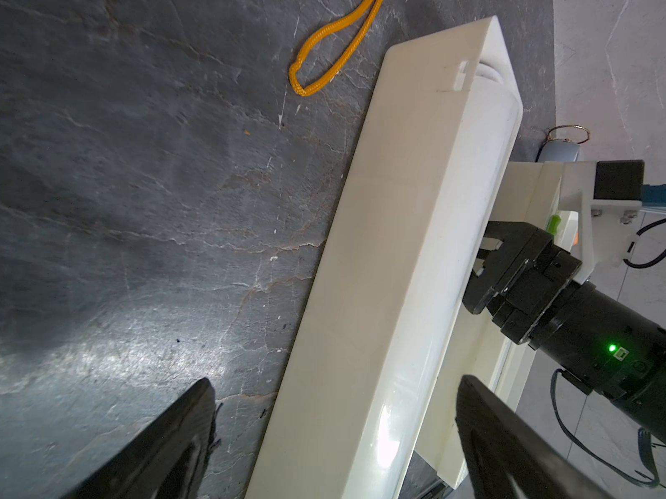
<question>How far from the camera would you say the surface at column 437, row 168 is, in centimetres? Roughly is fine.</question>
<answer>13</answer>
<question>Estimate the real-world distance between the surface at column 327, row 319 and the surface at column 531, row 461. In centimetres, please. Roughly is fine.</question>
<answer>11</answer>
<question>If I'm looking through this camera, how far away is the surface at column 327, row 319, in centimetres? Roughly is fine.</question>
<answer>16</answer>
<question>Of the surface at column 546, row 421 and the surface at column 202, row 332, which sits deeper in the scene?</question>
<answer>surface at column 546, row 421</answer>
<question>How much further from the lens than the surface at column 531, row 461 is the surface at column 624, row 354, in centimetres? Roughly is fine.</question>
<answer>11</answer>
